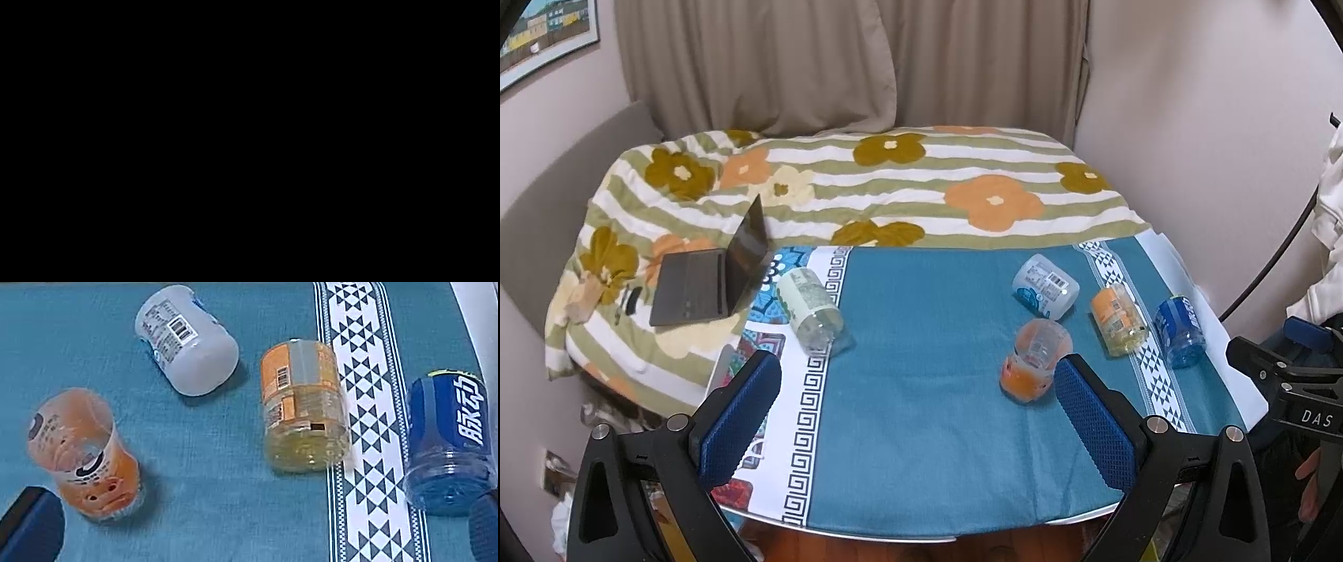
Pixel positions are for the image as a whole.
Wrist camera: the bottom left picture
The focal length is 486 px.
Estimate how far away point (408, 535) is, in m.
0.317
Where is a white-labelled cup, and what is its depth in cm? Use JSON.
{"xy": [185, 351], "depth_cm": 35.9}
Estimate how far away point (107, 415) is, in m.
0.290
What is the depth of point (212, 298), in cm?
47.4
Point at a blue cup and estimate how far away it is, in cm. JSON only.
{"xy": [449, 441], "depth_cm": 29.9}
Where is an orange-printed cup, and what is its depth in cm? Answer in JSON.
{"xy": [85, 453], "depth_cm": 27.7}
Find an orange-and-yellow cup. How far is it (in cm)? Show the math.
Location: (305, 407)
Edge pixels: (296, 338), (309, 472)
Span in pixels = √((309 - 296)² + (472 - 338)²) = 135 px
Real span ≈ 9.8 cm
Distance = focal length · real span / span in pixels = 486 · 9.8 / 135 = 35.3 cm
